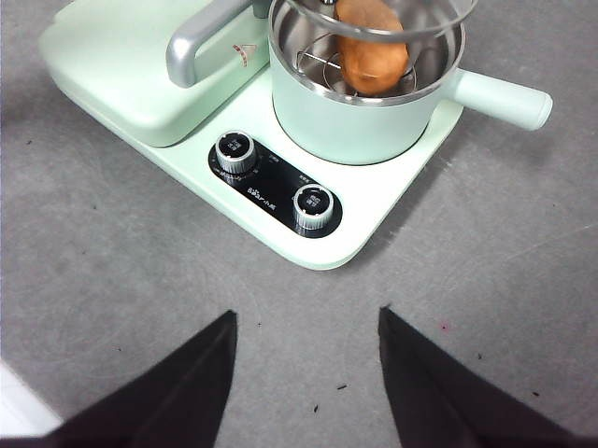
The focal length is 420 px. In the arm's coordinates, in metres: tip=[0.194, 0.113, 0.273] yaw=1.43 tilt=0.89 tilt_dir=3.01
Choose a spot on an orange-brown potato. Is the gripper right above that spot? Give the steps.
Orange-brown potato: pixel (372, 50)
Where the gripper would land: (304, 413)
Gap right in the image ~ 0.049 m
Gap up in the image ~ 0.250 m
Image right, in the arm's axes = (cos(yaw), sin(yaw)) = (cos(1.43), sin(1.43)) = (0.140, 0.990)
Image up, in the arm's axes = (-sin(yaw), cos(yaw)) = (-0.990, 0.140)
Move = gap right * image right + gap up * image up = 0.049 * (0.140, 0.990) + 0.250 * (-0.990, 0.140) = (-0.241, 0.084) m
Goal = tip + move = (0.194, 0.113) + (-0.241, 0.084) = (-0.047, 0.197) m
Length of the move = sqrt((-0.241)**2 + 0.084**2) = 0.255 m
Lined up (within 0.02 m)? 0.255 >= 0.02, so no
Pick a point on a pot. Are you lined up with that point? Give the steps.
Pot: pixel (361, 121)
Where the gripper would land: (304, 413)
Gap right in the image ~ 0.040 m
Gap up in the image ~ 0.190 m
Image right, in the arm's axes = (cos(yaw), sin(yaw)) = (cos(1.43), sin(1.43)) = (0.140, 0.990)
Image up, in the arm's axes = (-sin(yaw), cos(yaw)) = (-0.990, 0.140)
Move = gap right * image right + gap up * image up = 0.040 * (0.140, 0.990) + 0.190 * (-0.990, 0.140) = (-0.182, 0.066) m
Goal = tip + move = (0.194, 0.113) + (-0.182, 0.066) = (0.012, 0.179) m
Length of the move = sqrt((-0.182)**2 + 0.066**2) = 0.194 m
Lined up (within 0.02 m)? 0.194 >= 0.02, so no
